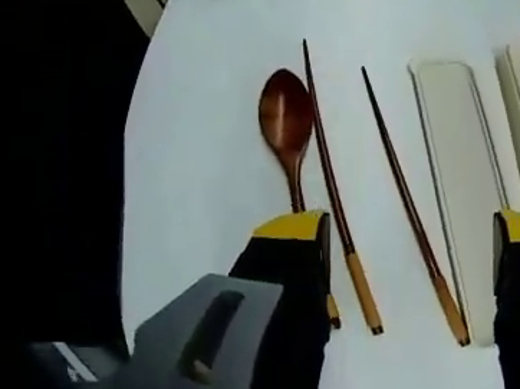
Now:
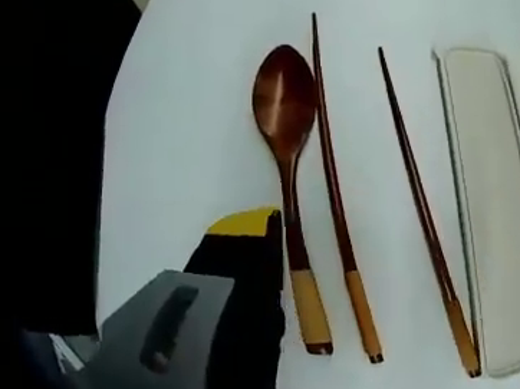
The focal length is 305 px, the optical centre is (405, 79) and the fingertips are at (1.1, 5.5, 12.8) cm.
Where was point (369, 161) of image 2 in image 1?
[360, 162]
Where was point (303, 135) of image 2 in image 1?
[304, 144]
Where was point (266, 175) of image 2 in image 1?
[275, 180]
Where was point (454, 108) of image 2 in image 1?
[429, 115]
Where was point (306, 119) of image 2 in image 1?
[306, 131]
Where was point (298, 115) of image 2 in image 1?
[298, 128]
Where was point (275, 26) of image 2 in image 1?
[271, 51]
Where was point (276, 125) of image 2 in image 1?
[281, 138]
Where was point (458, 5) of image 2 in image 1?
[430, 23]
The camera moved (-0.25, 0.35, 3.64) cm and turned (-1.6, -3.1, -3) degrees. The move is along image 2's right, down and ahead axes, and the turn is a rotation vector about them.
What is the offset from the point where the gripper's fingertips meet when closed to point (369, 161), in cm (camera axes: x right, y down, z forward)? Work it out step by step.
Same point in image 1: (360, 162)
Lens distortion: too large to triangulate
Estimated depth ≈ 17.5 cm
Right of the camera = (x − centre x) × depth / focal length = (369 − 405) × 17.5 / 305 = -2.1 cm
Down from the camera = (y − centre y) × depth / focal length = (161 − 79) × 17.5 / 305 = 4.7 cm
From the fingertips = (right, down, depth) − fingertips = (-2.1, 4.7, 17.5) − (1.1, 5.5, 12.8) = (-3.2, -0.8, 4.7) cm
Would the fingertips close on that exact spot? no
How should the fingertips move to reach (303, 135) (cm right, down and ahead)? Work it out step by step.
Same point in image 1: (304, 144)
Lens distortion: too large to triangulate
Estimated depth ≈ 16.6 cm
Right of the camera ≈ -5.8 cm
Down from the camera ≈ 3.2 cm
From the fingertips = (right, down, depth) − fingertips = (-5.8, 3.2, 16.6) − (1.1, 5.5, 12.8) = (-6.9, -2.3, 3.8) cm
Would the fingertips close on that exact spot? no
